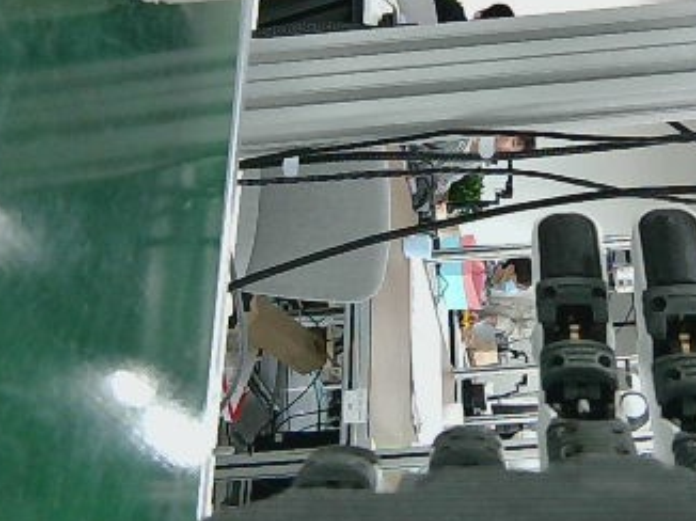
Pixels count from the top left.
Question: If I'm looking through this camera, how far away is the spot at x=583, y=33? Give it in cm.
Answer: 50.9 cm

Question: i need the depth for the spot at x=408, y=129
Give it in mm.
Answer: 523 mm

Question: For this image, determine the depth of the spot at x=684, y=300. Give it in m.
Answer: 0.222 m

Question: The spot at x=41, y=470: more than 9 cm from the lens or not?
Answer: yes

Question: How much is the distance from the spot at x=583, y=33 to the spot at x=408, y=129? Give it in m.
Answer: 0.106 m

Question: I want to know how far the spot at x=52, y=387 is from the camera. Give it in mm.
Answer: 201 mm

